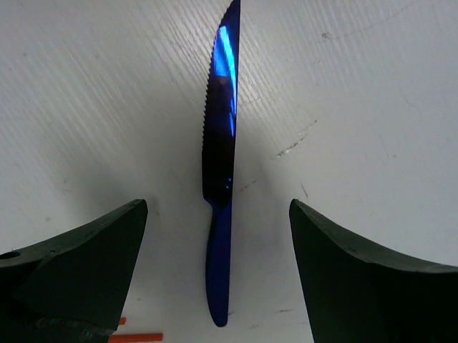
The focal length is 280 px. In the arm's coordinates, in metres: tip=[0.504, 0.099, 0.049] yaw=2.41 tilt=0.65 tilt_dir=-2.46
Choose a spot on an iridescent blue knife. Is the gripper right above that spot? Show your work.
Iridescent blue knife: at (218, 148)
Where the gripper would land: (213, 190)
Gap right in the picture ≈ 0.003 m
Gap up in the picture ≈ 0.027 m
Picture right, in the arm's axes = (cos(yaw), sin(yaw)) = (cos(2.41), sin(2.41)) = (-0.744, 0.668)
Picture up, in the arm's axes = (-sin(yaw), cos(yaw)) = (-0.668, -0.744)
Move = gap right · picture right + gap up · picture up = 0.003 · (-0.744, 0.668) + 0.027 · (-0.668, -0.744) = (-0.020, -0.018) m
New position = tip + move = (0.504, 0.099) + (-0.020, -0.018) = (0.484, 0.081) m
Length of the move = √((-0.020)² + (-0.018)²) = 0.027 m
Lined up (within 0.02 m)? 0.027 ≥ 0.02, so no
